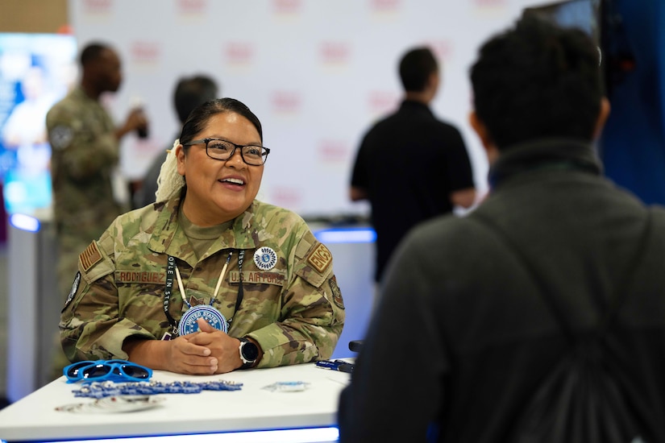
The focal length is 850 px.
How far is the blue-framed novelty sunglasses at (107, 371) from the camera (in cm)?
201.6
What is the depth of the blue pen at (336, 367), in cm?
224.6
